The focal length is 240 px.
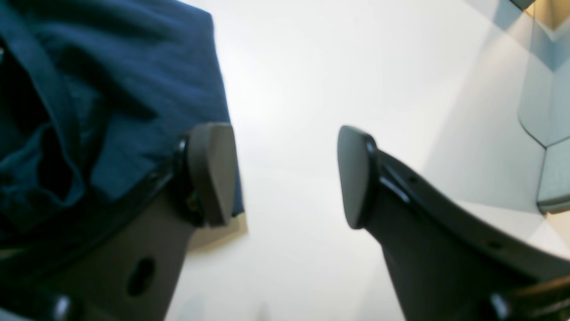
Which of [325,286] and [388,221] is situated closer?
[388,221]

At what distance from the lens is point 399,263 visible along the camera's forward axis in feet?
0.246

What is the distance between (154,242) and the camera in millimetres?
70

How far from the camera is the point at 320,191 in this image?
0.247 metres

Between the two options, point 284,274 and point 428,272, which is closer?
point 428,272

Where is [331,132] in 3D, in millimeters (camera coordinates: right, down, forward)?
(52, -33, 277)

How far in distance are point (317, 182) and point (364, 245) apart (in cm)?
7.4

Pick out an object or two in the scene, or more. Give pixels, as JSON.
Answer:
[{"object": "t-shirt", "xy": [111, 80]}]

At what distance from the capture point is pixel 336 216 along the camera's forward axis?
9.38 inches

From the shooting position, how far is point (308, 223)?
234 mm

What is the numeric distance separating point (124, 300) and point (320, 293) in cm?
18.7

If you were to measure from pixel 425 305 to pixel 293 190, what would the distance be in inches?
7.13

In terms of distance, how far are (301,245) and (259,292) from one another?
5.3 centimetres

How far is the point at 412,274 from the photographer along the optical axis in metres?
0.070

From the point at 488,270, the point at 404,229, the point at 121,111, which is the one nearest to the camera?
the point at 488,270

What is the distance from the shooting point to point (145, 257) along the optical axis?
6.7 centimetres

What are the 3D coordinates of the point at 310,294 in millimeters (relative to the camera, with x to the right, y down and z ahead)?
(22, 116, 212)

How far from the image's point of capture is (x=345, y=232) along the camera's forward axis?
23.3 cm
